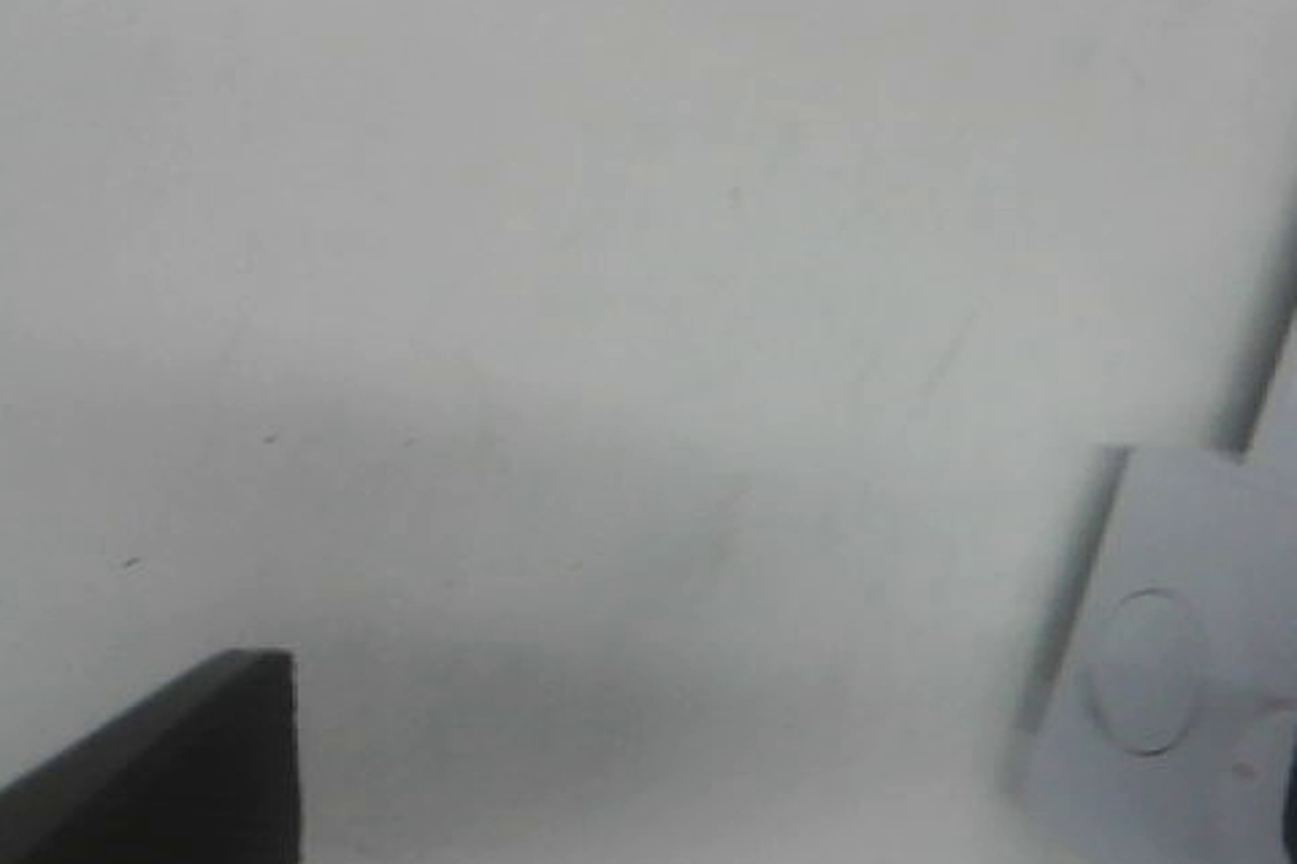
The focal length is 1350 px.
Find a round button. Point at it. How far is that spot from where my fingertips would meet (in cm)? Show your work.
Where the fingertips would meet: at (800, 746), depth ≈ 12.0 cm
Round button: at (1152, 648), depth ≈ 30.7 cm
Forward = object depth - fingertip depth = 30.7 - 12.0 = 18.7 cm
Right of the fingertips ≈ 8.0 cm
Down from the fingertips ≈ 2.6 cm
Total distance = √(forward² + right² + down²) = √(18.7² + 8.0² + 2.6²) = 20.5 cm
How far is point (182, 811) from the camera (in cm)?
9.8
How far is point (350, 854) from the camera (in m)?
0.28
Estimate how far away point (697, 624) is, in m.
0.30
